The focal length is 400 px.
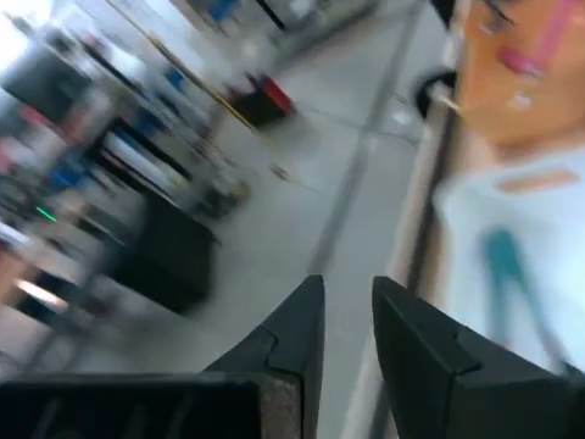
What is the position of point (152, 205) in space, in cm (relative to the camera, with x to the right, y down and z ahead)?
(-85.5, -8.6, 247.2)

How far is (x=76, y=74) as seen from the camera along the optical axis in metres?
2.870

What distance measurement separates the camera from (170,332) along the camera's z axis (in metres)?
2.448

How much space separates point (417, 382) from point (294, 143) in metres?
2.820

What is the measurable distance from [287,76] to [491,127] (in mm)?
3569

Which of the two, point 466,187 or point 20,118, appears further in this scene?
point 20,118

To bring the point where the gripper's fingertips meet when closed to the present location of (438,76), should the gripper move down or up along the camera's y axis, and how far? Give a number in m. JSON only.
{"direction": "up", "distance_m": 0.214}

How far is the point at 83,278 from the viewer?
2298 mm

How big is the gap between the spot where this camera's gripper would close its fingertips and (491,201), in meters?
0.274

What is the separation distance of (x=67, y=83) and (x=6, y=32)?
1202 millimetres

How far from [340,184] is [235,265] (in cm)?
80.0

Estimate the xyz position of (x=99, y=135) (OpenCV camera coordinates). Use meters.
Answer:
(-1.387, -0.601, 2.907)

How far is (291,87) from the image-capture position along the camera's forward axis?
137.18 inches

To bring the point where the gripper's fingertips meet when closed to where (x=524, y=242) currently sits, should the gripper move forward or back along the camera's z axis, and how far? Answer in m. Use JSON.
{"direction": "forward", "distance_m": 0.226}

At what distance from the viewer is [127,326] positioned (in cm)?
288.1

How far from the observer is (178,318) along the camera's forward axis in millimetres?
2479

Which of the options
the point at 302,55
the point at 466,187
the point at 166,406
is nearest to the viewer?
the point at 166,406

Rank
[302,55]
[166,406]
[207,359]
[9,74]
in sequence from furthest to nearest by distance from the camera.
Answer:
[302,55]
[9,74]
[207,359]
[166,406]

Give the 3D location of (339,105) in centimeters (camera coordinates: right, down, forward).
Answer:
(32.4, -78.1, 270.0)

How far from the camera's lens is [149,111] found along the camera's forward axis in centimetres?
328.6

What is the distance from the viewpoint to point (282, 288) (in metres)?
1.966

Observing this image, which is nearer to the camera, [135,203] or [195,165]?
[135,203]

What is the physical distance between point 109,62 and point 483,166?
3.111m

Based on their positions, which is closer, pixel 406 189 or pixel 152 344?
pixel 406 189

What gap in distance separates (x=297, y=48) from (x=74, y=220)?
2708mm

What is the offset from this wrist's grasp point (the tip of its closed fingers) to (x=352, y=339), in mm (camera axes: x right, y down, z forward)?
(214, 435, 1374)

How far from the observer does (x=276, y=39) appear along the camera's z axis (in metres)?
4.496
